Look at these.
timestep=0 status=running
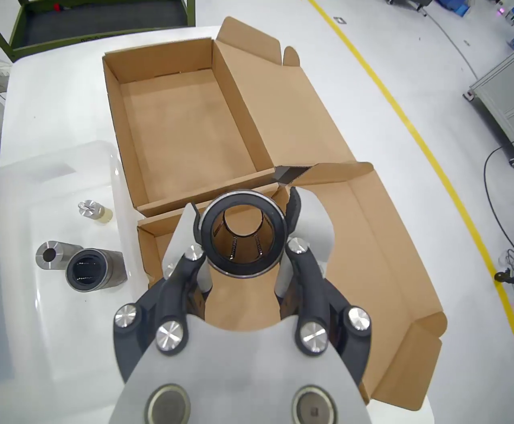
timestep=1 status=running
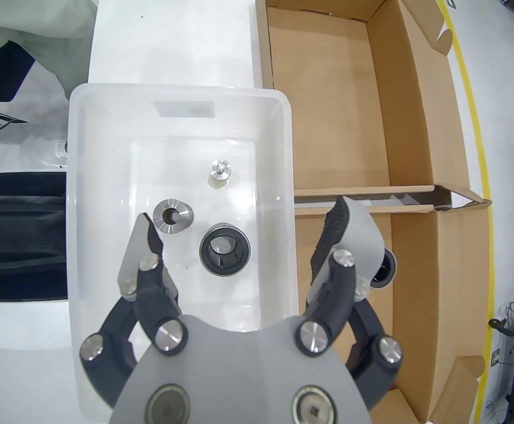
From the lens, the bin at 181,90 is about 17.5 cm away.
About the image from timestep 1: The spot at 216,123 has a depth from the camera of 23.3 cm.
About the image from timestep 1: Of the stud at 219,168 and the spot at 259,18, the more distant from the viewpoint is the spot at 259,18.
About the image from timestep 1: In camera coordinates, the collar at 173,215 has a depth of 21.6 cm.
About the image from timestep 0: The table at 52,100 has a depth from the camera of 35.8 cm.
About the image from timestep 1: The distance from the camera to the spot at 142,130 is 24.1 cm.
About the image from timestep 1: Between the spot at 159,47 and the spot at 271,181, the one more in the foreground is the spot at 271,181.
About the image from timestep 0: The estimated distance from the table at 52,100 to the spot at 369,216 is 69.6 cm.
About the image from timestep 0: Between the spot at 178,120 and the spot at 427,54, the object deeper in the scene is the spot at 427,54.
